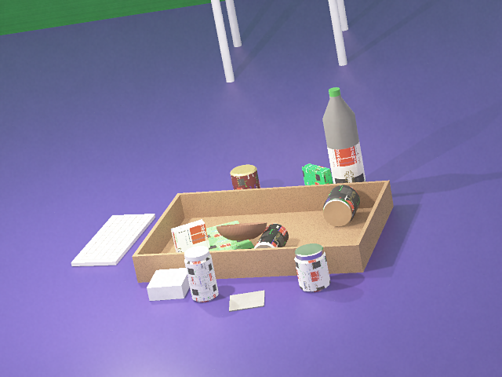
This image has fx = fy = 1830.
The picture puts the tile at 246,301 at a depth of 449 cm.
From the viewpoint of this photo, the bottle at 343,140 is 490 cm away.
The jar at 201,274 lies at roughly 450 cm from the camera.
Along the camera's viewing axis, the bowl at 241,231 is 467 cm out.
From the camera's viewpoint, the farther of the surface at 13,96 and the surface at 281,232 is the surface at 13,96.
From the lens, the surface at 184,353 is about 430 cm away.
Measured from the camera, the surface at 297,186 is 494 cm away.
